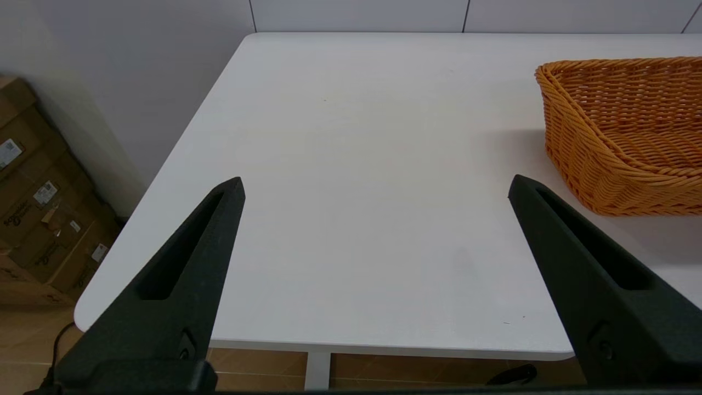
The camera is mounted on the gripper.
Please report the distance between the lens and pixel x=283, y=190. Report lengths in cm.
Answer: 38.2 cm.
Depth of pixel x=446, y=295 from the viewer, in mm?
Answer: 296 mm.
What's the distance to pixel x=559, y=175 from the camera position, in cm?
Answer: 39.9 cm.
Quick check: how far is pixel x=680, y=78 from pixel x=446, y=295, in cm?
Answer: 38.0 cm.
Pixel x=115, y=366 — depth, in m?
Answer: 0.056 m.
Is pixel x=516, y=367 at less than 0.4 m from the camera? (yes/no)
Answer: No.
